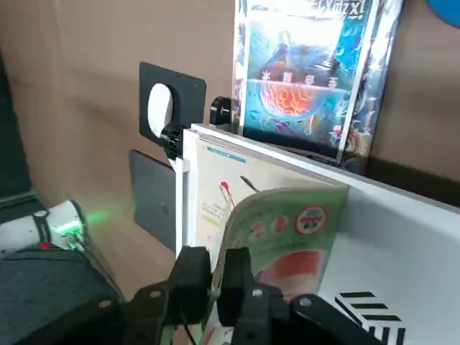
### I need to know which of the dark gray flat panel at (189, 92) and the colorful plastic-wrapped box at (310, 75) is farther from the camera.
The dark gray flat panel

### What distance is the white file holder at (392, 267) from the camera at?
22.4 centimeters

